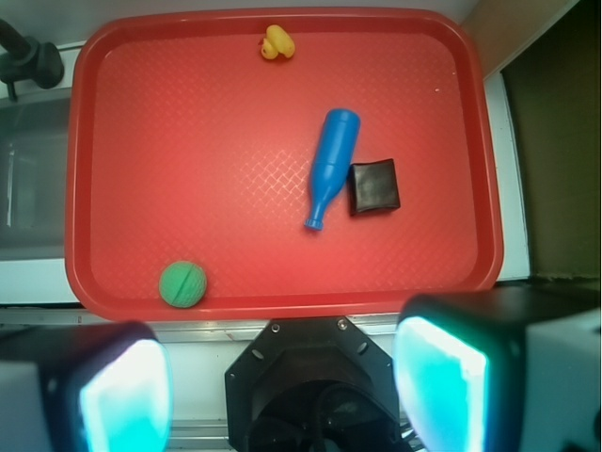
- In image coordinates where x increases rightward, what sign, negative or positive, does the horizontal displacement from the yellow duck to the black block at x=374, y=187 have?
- Positive
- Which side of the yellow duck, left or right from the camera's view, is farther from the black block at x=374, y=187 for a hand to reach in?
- Left
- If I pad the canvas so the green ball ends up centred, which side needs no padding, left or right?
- Right
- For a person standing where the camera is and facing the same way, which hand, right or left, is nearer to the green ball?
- Left
